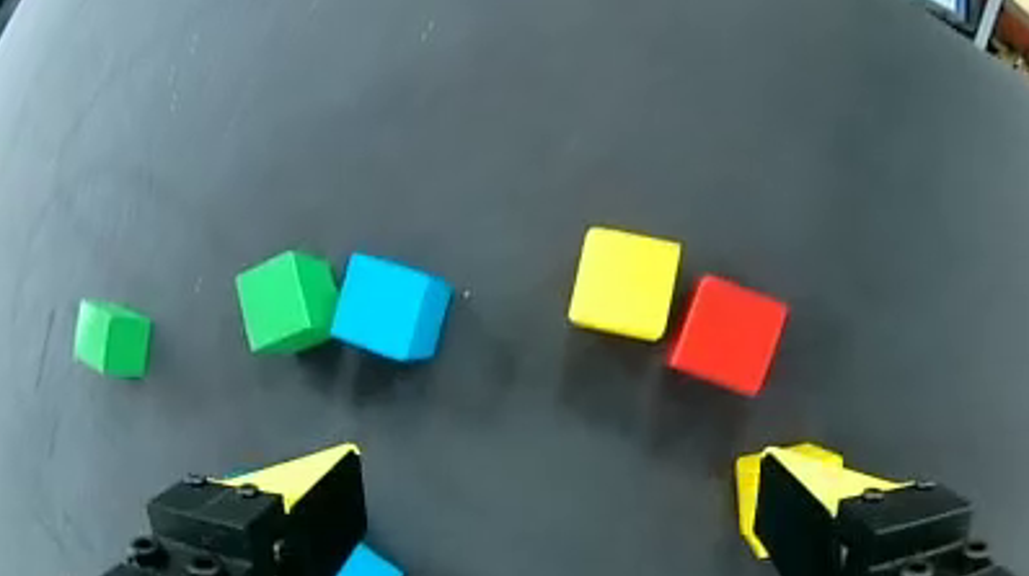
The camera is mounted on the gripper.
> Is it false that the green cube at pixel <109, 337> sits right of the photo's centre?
yes
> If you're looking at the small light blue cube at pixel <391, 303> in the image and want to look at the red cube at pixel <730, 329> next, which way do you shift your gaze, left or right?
right
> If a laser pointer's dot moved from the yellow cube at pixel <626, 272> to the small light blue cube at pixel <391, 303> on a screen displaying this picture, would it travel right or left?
left
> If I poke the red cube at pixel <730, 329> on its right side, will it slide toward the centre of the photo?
yes
